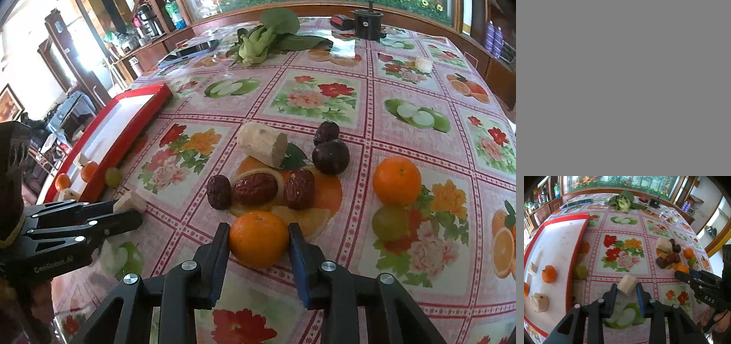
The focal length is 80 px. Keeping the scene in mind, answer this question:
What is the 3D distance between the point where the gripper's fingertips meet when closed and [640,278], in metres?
0.030

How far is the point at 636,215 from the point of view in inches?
9.98

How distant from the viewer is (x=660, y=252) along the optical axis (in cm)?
18.5

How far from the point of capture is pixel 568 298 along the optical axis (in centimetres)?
8.0

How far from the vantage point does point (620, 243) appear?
0.173 meters

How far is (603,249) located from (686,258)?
0.243 m

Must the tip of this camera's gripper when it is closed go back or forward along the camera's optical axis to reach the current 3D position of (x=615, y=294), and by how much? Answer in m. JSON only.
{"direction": "back", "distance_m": 0.030}

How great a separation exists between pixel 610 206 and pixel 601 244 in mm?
235

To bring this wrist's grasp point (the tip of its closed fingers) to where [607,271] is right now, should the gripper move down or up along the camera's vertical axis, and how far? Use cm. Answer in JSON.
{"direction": "up", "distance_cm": 2.3}

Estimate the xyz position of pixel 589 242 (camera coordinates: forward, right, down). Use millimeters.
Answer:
(161, -83, -51)

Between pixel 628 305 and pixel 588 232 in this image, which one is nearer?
pixel 628 305

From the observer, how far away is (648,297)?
3.30 inches

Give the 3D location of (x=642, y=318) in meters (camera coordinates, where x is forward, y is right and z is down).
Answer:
(0.110, 0.027, 0.089)

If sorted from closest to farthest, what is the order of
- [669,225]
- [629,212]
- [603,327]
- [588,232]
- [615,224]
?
[603,327] < [588,232] < [615,224] < [629,212] < [669,225]

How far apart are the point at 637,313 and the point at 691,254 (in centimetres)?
22.4

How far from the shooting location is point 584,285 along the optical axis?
118 millimetres

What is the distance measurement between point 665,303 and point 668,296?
1.5cm

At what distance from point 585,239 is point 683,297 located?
0.882 feet

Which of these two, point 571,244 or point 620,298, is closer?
point 620,298

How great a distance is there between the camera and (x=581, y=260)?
13.8 cm

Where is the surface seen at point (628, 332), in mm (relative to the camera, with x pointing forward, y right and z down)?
(94, 4, 109)

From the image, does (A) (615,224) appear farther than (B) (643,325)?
Yes

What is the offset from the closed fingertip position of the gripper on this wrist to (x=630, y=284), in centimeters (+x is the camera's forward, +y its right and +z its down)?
(-2.2, 0.5, -0.8)

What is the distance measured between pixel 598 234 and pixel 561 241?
0.105 metres

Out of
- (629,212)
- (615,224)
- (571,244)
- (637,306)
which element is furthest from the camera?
(629,212)

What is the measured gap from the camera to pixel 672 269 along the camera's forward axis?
169 millimetres

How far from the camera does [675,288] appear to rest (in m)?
0.147
